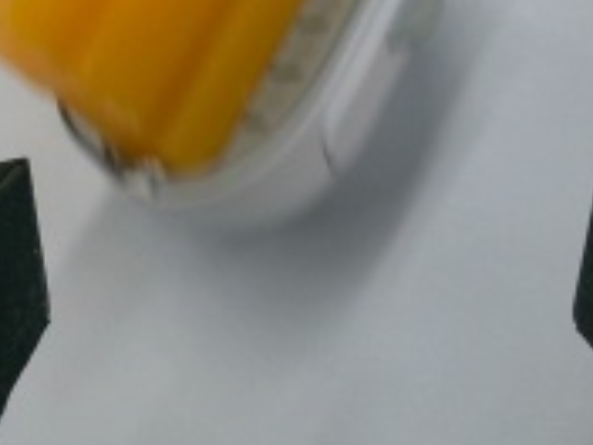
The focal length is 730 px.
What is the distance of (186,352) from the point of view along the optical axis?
0.720ft

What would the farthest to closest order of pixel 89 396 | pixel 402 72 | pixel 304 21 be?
1. pixel 402 72
2. pixel 89 396
3. pixel 304 21

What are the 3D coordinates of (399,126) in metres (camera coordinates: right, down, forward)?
(0.032, -0.030, 0.234)

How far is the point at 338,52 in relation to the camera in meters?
0.187

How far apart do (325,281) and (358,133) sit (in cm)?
4.8

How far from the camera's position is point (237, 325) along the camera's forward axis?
8.66 inches

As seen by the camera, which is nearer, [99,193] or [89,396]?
[89,396]

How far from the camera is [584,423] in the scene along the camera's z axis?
0.195 metres

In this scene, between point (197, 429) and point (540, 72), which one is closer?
point (197, 429)

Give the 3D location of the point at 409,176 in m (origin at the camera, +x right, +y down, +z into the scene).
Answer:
(0.034, -0.014, 0.227)

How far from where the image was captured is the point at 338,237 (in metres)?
0.224

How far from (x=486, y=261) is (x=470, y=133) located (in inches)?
1.64

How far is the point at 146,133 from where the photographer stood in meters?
0.182

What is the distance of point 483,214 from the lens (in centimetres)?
21.9

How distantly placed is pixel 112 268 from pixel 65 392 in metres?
0.041

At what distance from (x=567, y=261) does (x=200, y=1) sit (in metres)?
0.124

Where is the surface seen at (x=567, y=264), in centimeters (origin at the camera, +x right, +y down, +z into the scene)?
(7.7, 1.2, 21.1)

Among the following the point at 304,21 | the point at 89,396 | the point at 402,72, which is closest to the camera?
the point at 304,21

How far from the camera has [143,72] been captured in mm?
180

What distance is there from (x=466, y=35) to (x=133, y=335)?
0.144m

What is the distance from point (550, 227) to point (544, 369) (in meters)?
0.041

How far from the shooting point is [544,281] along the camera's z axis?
210 mm

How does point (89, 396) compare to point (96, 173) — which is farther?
point (96, 173)
